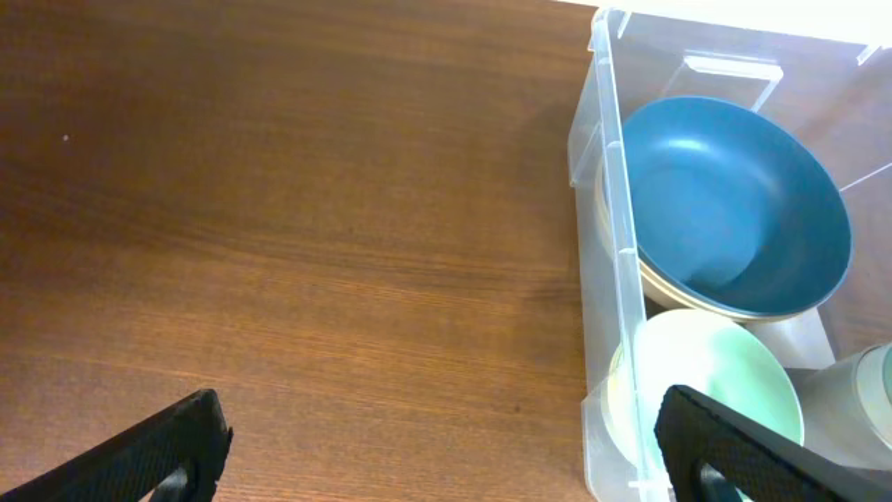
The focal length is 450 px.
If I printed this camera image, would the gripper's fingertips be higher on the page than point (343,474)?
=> Yes.
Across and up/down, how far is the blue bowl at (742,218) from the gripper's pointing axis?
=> Right by 27.2 centimetres; down by 8.2 centimetres.
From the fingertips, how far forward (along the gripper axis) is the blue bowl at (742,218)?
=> 31.6 centimetres.
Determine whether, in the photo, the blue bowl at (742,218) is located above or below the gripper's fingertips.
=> Above.
